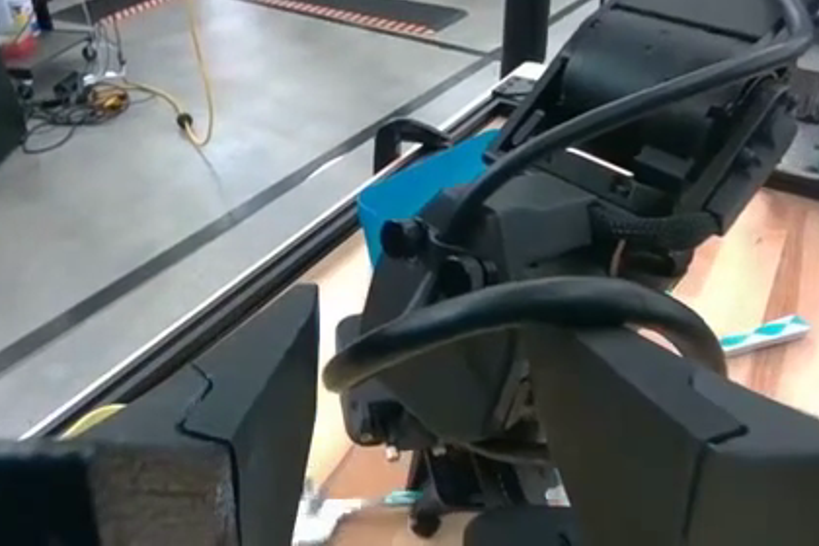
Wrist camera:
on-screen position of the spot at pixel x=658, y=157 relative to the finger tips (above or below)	above
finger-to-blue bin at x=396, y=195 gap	0.412 metres
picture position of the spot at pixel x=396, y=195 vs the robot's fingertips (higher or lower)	higher
